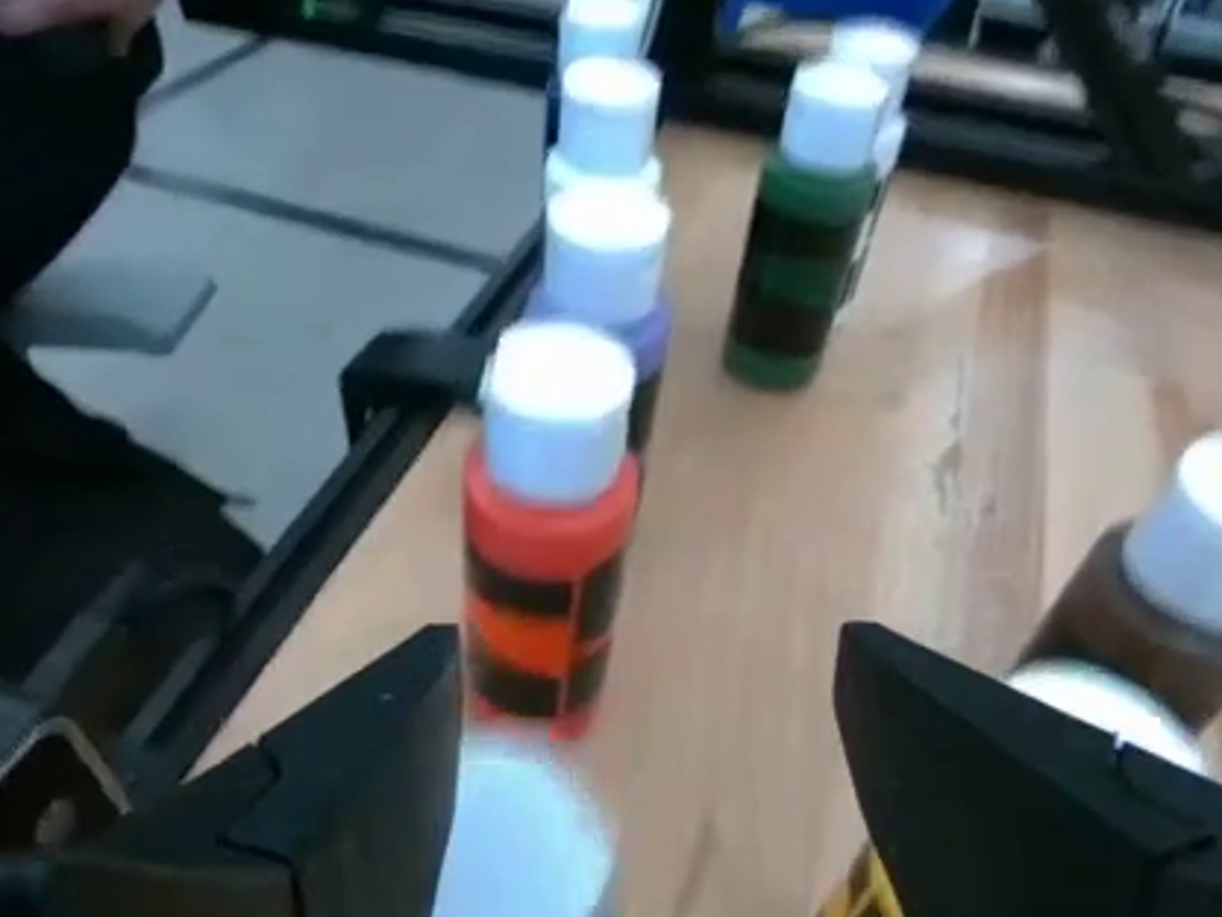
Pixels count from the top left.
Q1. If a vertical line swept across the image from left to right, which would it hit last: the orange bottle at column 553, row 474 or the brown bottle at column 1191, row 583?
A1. The brown bottle

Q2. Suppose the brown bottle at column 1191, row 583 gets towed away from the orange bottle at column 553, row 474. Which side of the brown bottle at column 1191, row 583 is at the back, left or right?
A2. Left

